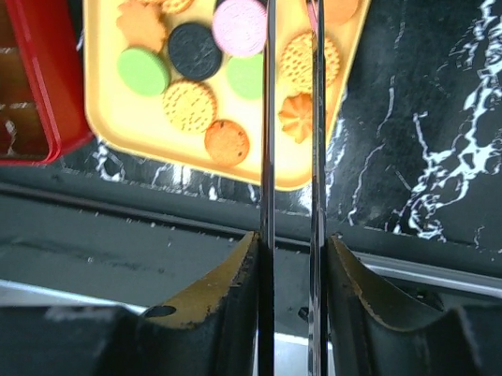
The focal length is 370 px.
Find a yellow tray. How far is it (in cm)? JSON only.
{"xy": [128, 121], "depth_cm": 34.2}
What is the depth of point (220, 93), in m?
0.323
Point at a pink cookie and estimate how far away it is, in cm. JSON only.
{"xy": [241, 18], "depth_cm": 28.1}
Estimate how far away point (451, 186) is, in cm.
34.7
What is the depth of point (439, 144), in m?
0.331
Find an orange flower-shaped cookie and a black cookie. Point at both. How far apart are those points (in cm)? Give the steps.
Orange flower-shaped cookie: at (140, 25), depth ≈ 29.0 cm
Black cookie: at (195, 53), depth ≈ 30.0 cm
Difference in the image plane ≈ 4.5 cm
Depth difference = 30.0 - 29.0 = 1.0 cm
Distance = √(difference in the image plane² + depth difference²) = √(4.5² + 1.0²) = 4.6 cm
